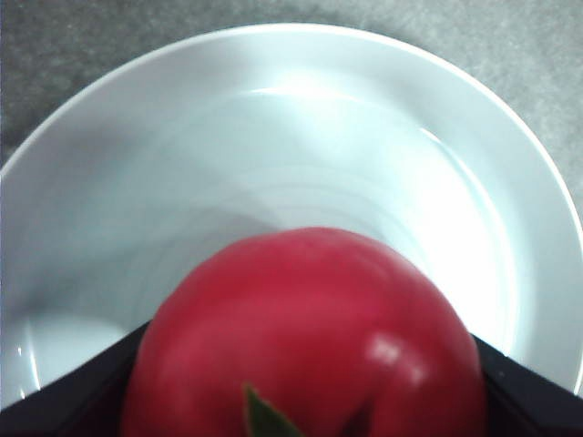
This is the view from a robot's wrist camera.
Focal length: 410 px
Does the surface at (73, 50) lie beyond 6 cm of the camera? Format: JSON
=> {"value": true}
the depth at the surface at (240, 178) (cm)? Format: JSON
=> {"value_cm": 12.1}
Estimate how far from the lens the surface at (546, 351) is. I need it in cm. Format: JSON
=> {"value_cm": 14.0}
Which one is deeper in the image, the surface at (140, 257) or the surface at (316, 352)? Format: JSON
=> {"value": "surface at (140, 257)"}
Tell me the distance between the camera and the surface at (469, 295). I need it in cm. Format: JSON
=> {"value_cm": 13.8}
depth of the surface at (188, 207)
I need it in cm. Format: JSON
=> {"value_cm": 12.0}
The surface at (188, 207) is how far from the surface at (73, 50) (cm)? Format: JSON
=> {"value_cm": 5.1}
